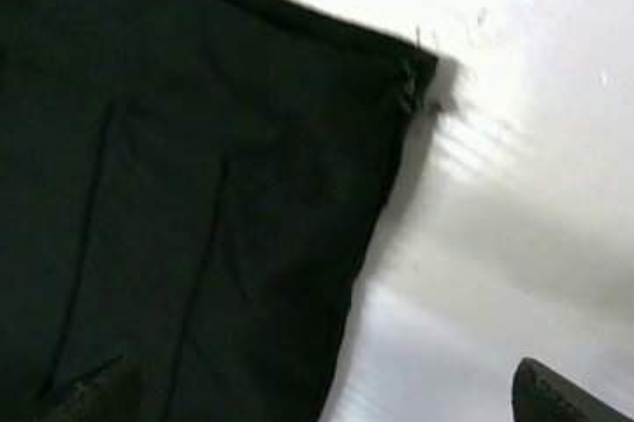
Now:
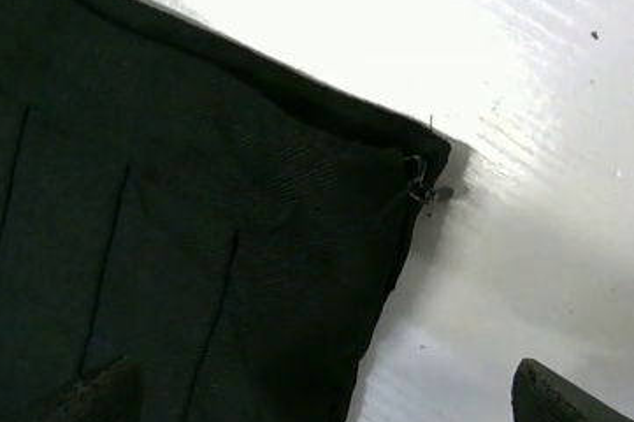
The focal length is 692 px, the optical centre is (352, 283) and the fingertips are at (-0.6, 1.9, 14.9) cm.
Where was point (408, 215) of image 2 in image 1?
[399, 127]
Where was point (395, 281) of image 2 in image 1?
[387, 196]
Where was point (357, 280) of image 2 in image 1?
[350, 194]
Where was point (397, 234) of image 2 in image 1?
[389, 147]
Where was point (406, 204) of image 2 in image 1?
[397, 116]
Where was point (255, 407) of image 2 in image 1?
[250, 335]
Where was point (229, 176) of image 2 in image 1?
[216, 101]
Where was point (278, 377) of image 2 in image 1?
[273, 303]
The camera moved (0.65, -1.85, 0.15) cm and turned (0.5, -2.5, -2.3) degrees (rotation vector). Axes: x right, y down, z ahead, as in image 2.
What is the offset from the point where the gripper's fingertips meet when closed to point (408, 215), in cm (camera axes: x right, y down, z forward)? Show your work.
Match in image 1: (399, 127)
Lens distortion: small
Corrected for the turn = (399, 127) rotated by (-0.5, 2.5, 2.3) degrees = (435, 135)
Parallax in y = 135 − 215 = -80 px
Pixels from centre = 135 − 283 = -148 px
Depth = (focal length × move down − pixels from centre × move ahead) ÷ parallax = (692 × (-1.85) − (-148) × 0.15) ÷ (-80) = (-1280.2 − (-22.2)) ÷ (-80) = -1258 ÷ (-80) = 15.7 cm
Right of the camera = (x − centre x) × depth ÷ focal length = (408 − 352) × 15.7 ÷ 692 = 1.3 cm
Down from the camera = (y − centre y) × depth ÷ focal length = (215 − 283) × 15.7 ÷ 692 = -1.5 cm
From the fingertips = (right, down, depth) − fingertips = (1.3, -1.5, 15.7) − (-0.6, 1.9, 14.9) = (1.9, -3.4, 0.8) cm
Between the fingers? no
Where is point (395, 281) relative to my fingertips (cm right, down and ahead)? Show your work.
Match in image 1: (387, 196)
Lens distortion: small
Corrected for the turn = (387, 196) rotated by (-0.5, 2.5, 2.3) degrees = (421, 204)
Parallax in y = 204 − 281 = -77 px
Pixels from centre = 204 − 283 = -79 px
Depth = (focal length × move down − pixels from centre × move ahead) ÷ parallax = (692 × (-1.85) − (-79) × 0.15) ÷ (-77) = (-1280.2 − (-11.85)) ÷ (-77) = -1268.35 ÷ (-77) = 16.5 cm
Right of the camera = (x − centre x) × depth ÷ focal length = (395 − 352) × 16.5 ÷ 692 = 1.0 cm
Down from the camera = (y − centre y) × depth ÷ focal length = (281 − 283) × 16.5 ÷ 692 = 0.0 cm
From the fingertips = (right, down, depth) − fingertips = (1.0, 0.0, 16.5) − (-0.6, 1.9, 14.9) = (1.6, -1.9, 1.6) cm
Between the fingers? no
